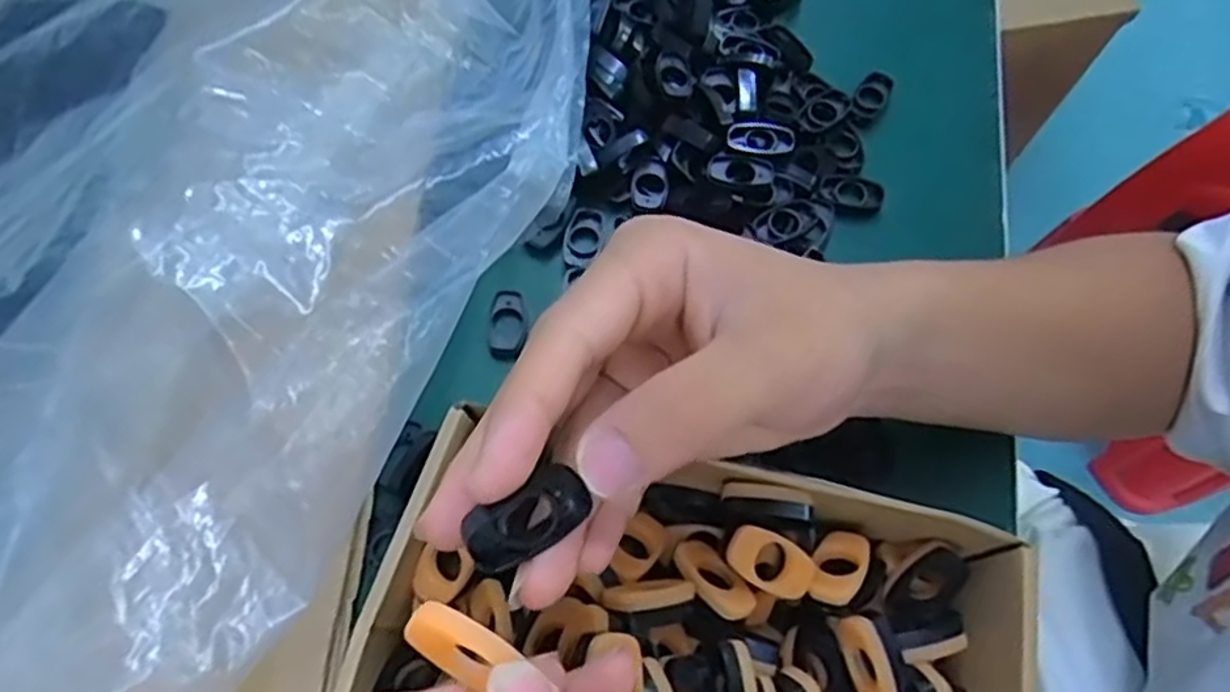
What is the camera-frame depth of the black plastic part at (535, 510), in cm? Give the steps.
Edge pixels: (470, 555), (583, 480)
Real size across the view ≈ 3.3 cm
Apparent size = sqrt((583 - 470)^2 + (555 - 480)^2) = 136 px
Focal length ≈ 810 px
Depth = focal length * real size / apparent size = 810 * 3.3 / 136 = 19.7 cm
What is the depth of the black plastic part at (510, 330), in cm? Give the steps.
Edge pixels: (511, 290), (505, 361)
Real size across the view ≈ 3.3 cm
Apparent size = sqrt((511 - 505)^2 + (361 - 290)^2) = 71 px
Depth = focal length * real size / apparent size = 810 * 3.3 / 71 = 37.6 cm
